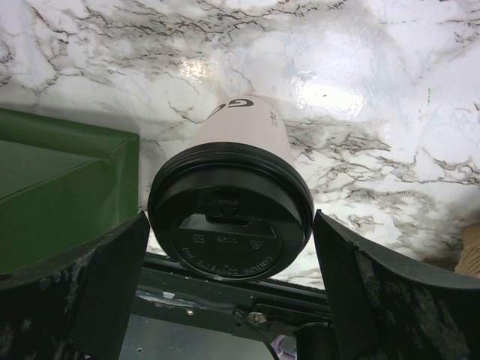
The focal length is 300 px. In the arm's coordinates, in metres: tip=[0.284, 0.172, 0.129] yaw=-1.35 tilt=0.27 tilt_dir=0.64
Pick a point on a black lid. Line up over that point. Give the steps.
Black lid: pixel (230, 206)
Going straight down, the gripper lands at: (230, 220)
Gap right in the picture ~ 0.002 m
Gap up in the picture ~ 0.016 m
Picture right, in the arm's axes = (cos(yaw), sin(yaw)) = (cos(-1.35), sin(-1.35)) = (0.219, -0.976)
Picture up, in the arm's axes = (-sin(yaw), cos(yaw)) = (0.976, 0.219)
Move = gap right * picture right + gap up * picture up = 0.002 * (0.219, -0.976) + 0.016 * (0.976, 0.219) = (0.016, 0.002) m
Goal = tip + move = (0.284, 0.172) + (0.016, 0.002) = (0.300, 0.174) m
Distance to move = sqrt(0.016**2 + 0.002**2) = 0.016 m
Lined up already (within 0.02 m)? 0.016 < 0.02, so yes
